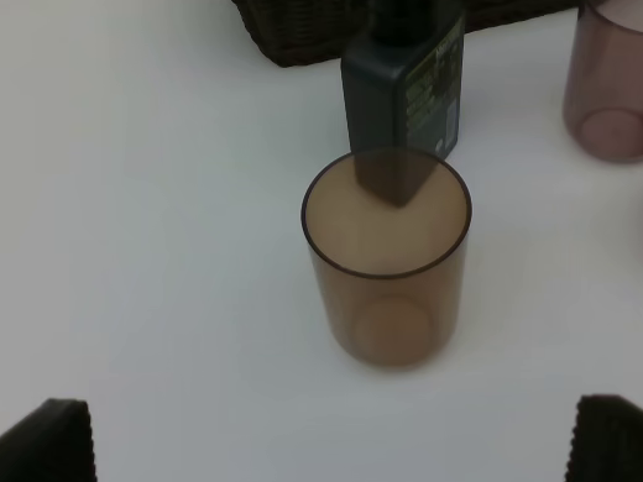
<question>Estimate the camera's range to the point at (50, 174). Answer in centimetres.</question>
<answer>Around 49 cm.</answer>
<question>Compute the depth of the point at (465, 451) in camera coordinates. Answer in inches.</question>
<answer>Around 14 in.</answer>
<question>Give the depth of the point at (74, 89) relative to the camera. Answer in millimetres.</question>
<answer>Around 534 mm.</answer>
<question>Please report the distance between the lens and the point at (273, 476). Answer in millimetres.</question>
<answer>Around 357 mm.</answer>
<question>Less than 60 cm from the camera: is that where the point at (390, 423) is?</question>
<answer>Yes.</answer>
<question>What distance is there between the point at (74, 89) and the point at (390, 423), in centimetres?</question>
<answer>Around 33 cm.</answer>
